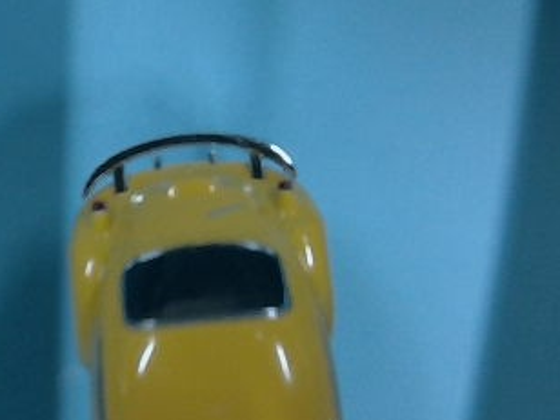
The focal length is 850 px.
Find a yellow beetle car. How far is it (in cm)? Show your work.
Position in the image: (202, 295)
Edge pixels: (95, 390), (332, 367)
Apparent span = sqrt((332 - 95)**2 + (390 - 367)**2) = 238 px
Real span ~ 3.6 cm
Depth = focal length * real span / apparent span = 850 * 3.6 / 238 = 12.9 cm
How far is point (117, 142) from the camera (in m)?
0.195
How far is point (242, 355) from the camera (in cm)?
12.4
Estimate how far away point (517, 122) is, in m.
0.187
